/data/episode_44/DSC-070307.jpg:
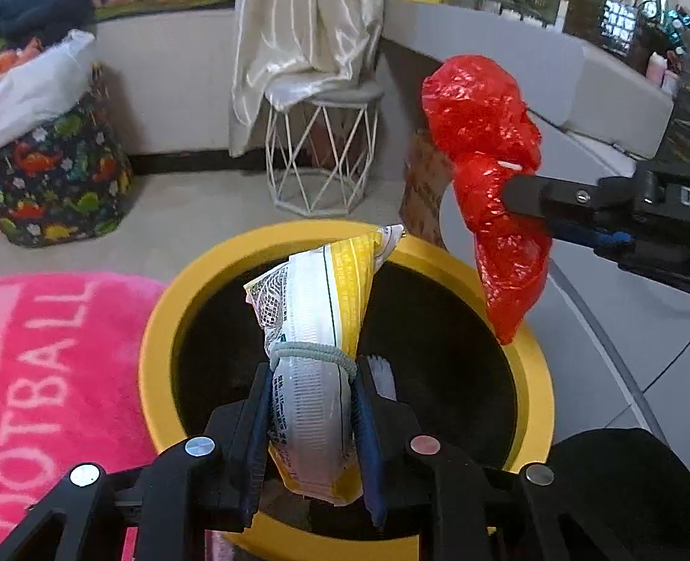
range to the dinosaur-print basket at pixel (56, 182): 81 centimetres.
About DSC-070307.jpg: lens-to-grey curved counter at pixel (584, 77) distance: 40 centimetres.
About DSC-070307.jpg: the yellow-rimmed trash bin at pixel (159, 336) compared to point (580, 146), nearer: The yellow-rimmed trash bin at pixel (159, 336).
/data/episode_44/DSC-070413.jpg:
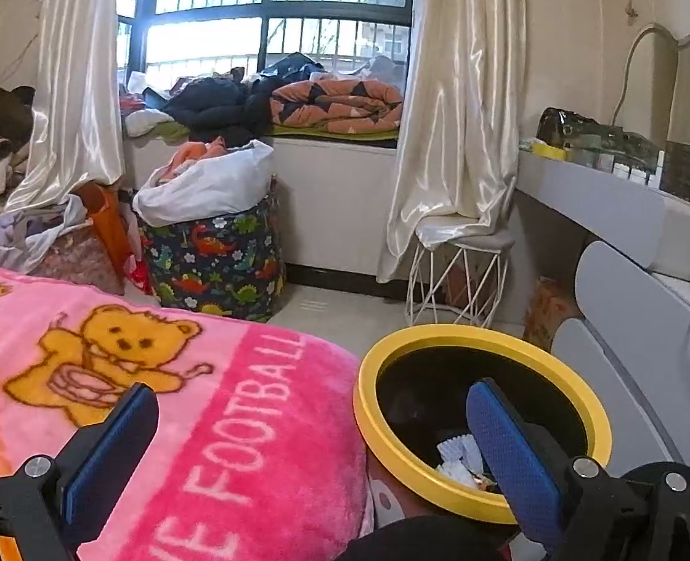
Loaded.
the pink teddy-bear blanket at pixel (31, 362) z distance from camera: 30 centimetres.
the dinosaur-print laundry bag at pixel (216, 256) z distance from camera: 118 centimetres.
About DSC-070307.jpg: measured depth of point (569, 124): 46 centimetres.
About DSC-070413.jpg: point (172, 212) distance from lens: 108 centimetres.
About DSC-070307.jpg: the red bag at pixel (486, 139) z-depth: 16 centimetres.
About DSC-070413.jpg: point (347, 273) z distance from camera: 166 centimetres.
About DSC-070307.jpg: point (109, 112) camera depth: 97 centimetres.
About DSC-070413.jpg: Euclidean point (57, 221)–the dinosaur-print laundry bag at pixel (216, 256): 68 centimetres.
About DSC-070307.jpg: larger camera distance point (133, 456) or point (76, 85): Point (76, 85).
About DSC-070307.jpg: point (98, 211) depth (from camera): 98 centimetres.
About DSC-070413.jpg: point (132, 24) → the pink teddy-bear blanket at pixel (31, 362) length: 265 centimetres.
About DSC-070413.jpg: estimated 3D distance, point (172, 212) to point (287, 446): 99 centimetres.
